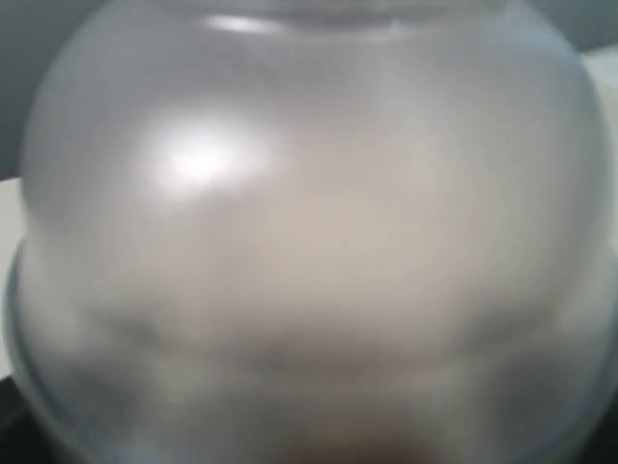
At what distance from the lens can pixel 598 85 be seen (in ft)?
2.344

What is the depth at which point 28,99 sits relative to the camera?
0.700 metres

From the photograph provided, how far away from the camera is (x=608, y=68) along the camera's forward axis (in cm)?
75.2

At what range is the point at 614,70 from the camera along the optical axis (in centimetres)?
75.0
